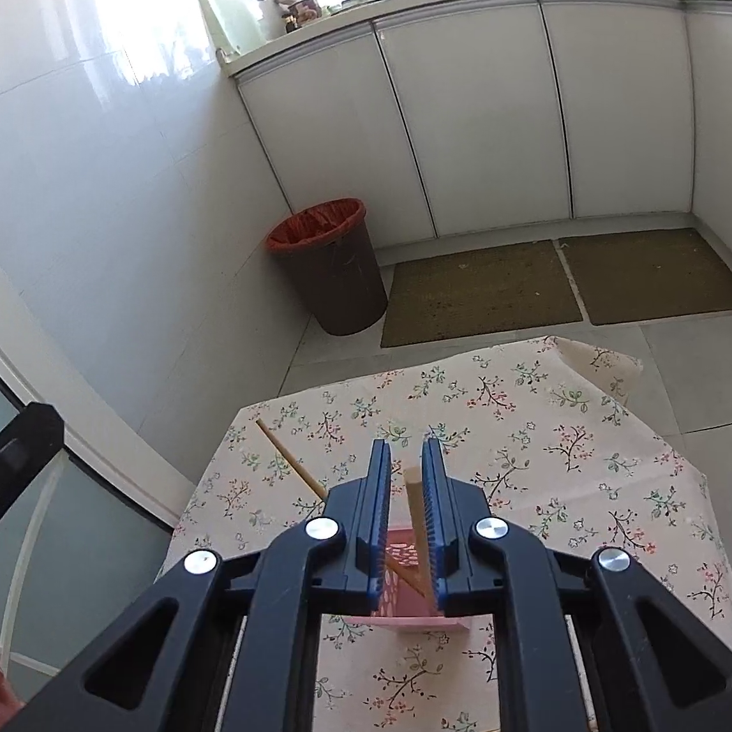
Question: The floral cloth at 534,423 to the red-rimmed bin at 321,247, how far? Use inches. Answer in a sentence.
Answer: A straight line from the floral cloth at 534,423 to the red-rimmed bin at 321,247 would be 25.0 in long.

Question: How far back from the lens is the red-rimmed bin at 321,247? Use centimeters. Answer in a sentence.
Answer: The red-rimmed bin at 321,247 has a depth from the camera of 84.8 cm.

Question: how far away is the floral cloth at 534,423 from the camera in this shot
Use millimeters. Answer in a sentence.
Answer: From where the picture was taken, the floral cloth at 534,423 is about 407 mm away.

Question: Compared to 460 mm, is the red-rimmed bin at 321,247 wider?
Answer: no

